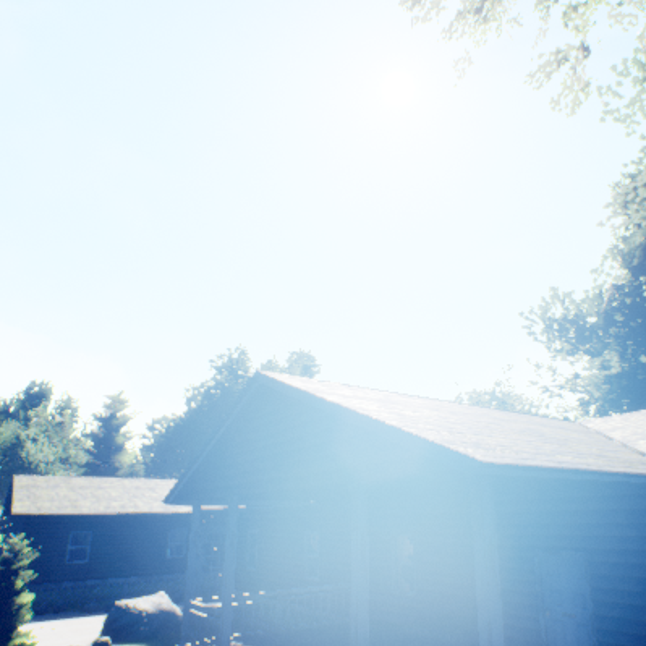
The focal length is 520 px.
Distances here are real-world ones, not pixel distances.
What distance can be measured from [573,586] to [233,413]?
7738mm

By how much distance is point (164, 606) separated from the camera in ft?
64.8

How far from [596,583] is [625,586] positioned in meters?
0.57

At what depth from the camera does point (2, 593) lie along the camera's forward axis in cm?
1370

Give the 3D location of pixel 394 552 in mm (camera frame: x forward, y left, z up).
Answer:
(13959, -2036, -6516)

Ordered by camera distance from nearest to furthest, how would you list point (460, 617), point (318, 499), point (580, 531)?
point (580, 531)
point (460, 617)
point (318, 499)

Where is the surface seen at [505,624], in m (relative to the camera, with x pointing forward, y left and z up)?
(10.34, -3.97, -6.55)

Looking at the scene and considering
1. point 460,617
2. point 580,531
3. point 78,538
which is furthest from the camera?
point 78,538

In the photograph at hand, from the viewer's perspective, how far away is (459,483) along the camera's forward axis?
8339 millimetres

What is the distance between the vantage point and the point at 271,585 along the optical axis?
771 inches

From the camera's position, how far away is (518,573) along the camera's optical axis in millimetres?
10340

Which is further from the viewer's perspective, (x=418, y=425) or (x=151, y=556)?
(x=151, y=556)

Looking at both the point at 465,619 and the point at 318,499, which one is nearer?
the point at 465,619

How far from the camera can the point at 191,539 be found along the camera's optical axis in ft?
44.0

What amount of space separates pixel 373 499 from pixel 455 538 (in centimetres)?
353

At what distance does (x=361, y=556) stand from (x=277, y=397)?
4.11 meters

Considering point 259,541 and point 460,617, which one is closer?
point 460,617

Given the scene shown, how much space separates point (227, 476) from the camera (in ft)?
40.0

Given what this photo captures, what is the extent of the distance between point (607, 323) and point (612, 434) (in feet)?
57.3

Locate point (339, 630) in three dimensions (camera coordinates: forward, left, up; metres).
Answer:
(13.73, -0.48, -8.55)

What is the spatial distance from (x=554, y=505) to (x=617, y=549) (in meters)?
1.50

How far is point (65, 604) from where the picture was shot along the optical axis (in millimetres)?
24895

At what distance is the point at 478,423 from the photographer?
342 inches
